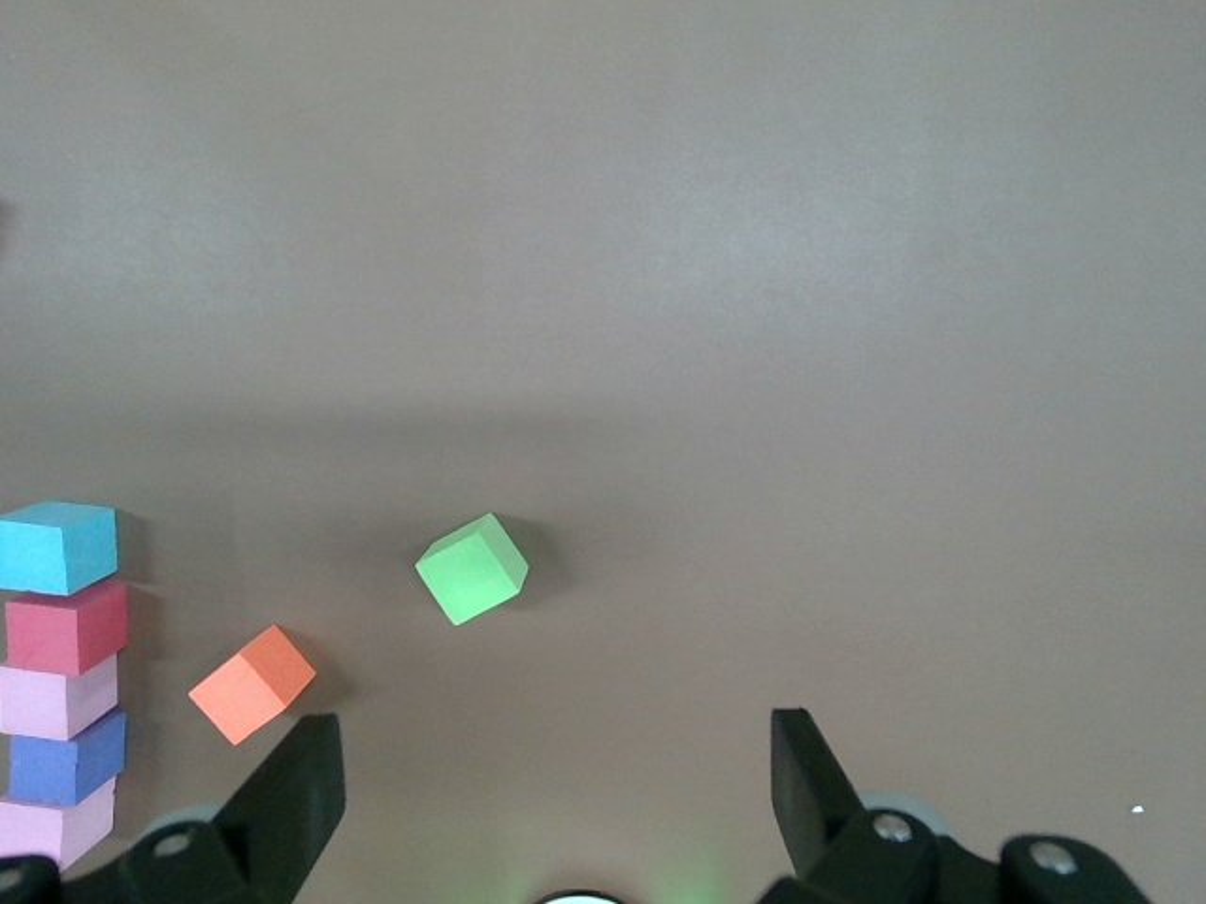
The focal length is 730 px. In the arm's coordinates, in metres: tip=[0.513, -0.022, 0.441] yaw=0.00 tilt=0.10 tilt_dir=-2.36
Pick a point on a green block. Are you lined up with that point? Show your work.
Green block: at (472, 569)
Going straight down, the gripper lands at: (627, 427)
Error right in the picture ≈ -0.119 m
Error up in the picture ≈ -0.102 m
Picture right, in the arm's axes = (cos(yaw), sin(yaw)) = (cos(0.00), sin(0.00)) = (1.000, 0.000)
Picture up, in the arm's axes = (-sin(yaw), cos(yaw)) = (0.000, 1.000)
Move = error right · picture right + error up · picture up = -0.119 · (1.000, 0.000) + (-0.102) · (0.000, 1.000) = (-0.119, -0.102) m
Goal = tip + move = (0.513, -0.022) + (-0.119, -0.102) = (0.394, -0.124) m
Distance to move = √((-0.119)² + (-0.102)²) = 0.157 m
Lined up (within 0.02 m)? 0.157 ≥ 0.02, so no
